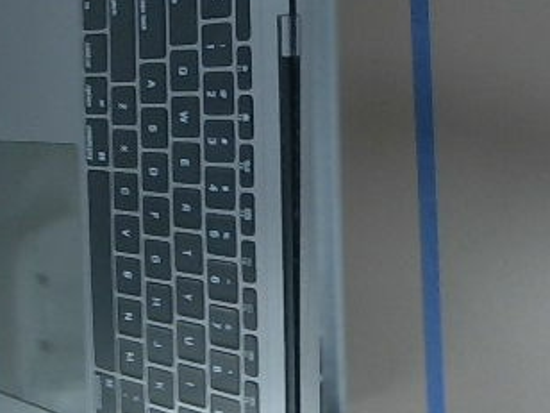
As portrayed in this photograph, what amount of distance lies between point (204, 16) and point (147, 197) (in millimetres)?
83

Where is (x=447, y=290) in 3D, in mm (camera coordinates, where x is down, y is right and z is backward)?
(47, 96, -468)

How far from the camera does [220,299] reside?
32.6 centimetres

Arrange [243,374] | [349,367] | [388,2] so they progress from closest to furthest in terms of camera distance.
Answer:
[243,374] < [388,2] < [349,367]

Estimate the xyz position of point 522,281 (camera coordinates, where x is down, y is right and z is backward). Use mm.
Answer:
(42, 139, -470)

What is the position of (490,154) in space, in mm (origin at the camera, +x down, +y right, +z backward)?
(-29, 118, -456)

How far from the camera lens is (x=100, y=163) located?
0.381 meters

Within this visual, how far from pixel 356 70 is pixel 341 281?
4.59 inches

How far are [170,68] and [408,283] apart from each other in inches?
7.89

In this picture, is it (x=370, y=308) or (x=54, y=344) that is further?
(x=370, y=308)

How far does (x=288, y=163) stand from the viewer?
0.297 m

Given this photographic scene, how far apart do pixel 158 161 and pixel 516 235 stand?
22.1cm

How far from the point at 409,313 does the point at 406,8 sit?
169 mm

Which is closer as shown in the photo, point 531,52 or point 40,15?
point 40,15

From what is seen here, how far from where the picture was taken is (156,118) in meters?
0.348

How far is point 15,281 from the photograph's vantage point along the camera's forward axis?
1.465 ft

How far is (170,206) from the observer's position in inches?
13.56

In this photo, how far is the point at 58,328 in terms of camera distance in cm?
42.2

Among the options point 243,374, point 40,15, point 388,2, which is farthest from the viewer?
point 388,2

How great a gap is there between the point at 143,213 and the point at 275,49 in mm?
103

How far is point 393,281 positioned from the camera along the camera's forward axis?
0.466 m

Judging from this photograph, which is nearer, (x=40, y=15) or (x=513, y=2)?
(x=40, y=15)

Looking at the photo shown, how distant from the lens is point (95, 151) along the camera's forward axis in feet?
1.262
